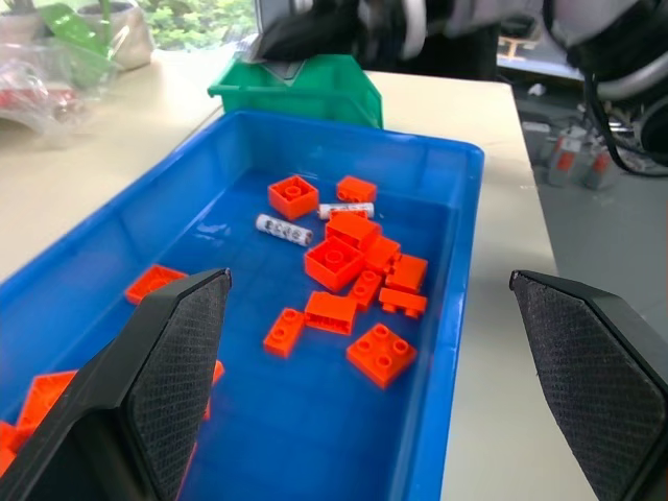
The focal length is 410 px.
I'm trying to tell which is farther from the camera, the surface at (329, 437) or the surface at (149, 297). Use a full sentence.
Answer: Comparing the surface at (149, 297) and the surface at (329, 437), the more distant object is the surface at (329, 437).
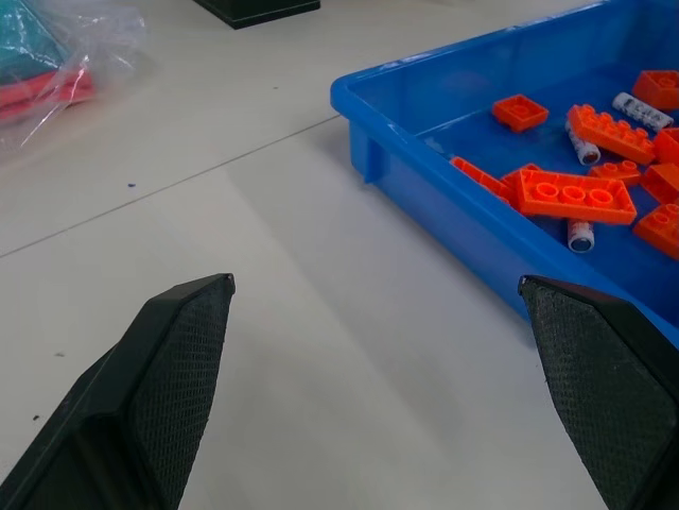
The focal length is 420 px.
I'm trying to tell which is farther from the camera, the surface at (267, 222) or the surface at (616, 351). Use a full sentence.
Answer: Comparing the surface at (616, 351) and the surface at (267, 222), the more distant object is the surface at (267, 222).
